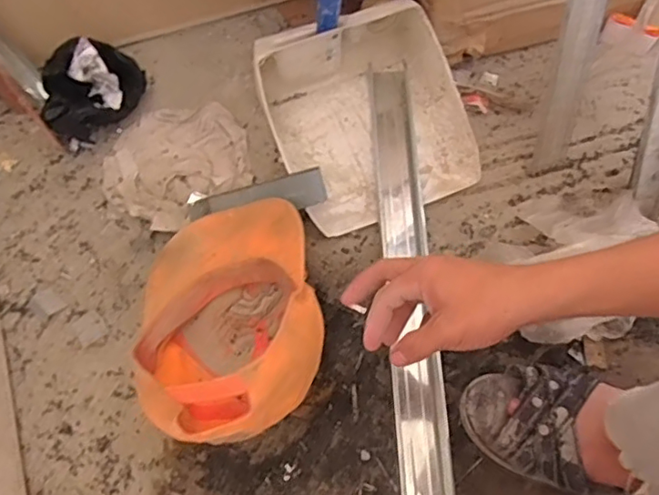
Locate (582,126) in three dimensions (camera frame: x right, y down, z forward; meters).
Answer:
(0.313, -0.150, 0.708)

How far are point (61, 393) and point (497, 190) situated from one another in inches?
20.78

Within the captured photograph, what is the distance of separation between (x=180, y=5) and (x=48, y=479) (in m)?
0.593

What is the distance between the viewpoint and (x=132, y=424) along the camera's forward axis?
57.4cm

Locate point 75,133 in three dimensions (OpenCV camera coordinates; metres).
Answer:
(-0.291, -0.131, 0.655)

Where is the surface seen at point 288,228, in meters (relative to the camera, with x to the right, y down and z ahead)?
(-0.041, -0.019, 0.574)

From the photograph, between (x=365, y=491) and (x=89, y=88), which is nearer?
(x=365, y=491)

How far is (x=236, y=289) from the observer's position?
24.03 inches

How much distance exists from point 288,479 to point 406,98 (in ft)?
1.526

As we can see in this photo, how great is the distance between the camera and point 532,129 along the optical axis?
705mm

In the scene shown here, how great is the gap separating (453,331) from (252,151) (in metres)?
0.391

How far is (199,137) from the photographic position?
693 millimetres

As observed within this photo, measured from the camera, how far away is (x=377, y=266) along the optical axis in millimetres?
467

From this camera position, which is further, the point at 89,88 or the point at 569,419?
the point at 89,88

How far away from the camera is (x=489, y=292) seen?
15.42 inches

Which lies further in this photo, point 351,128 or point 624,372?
point 351,128

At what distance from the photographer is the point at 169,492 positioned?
55.1 centimetres

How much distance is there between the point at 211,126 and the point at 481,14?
352mm

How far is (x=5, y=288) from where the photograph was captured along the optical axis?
62.4 centimetres

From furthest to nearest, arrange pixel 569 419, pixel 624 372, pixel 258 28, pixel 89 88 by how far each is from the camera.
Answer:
pixel 258 28 > pixel 89 88 > pixel 624 372 > pixel 569 419

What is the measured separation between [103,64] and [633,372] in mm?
664

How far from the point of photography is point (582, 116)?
0.713 meters

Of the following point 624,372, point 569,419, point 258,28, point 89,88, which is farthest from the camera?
point 258,28
